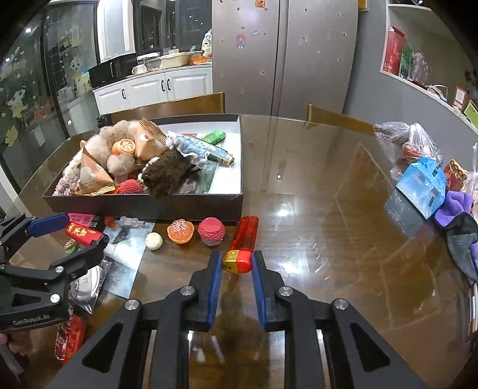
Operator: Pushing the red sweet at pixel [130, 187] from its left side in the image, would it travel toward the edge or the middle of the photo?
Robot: the middle
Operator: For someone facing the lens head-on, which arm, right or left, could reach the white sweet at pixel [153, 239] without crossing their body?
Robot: right
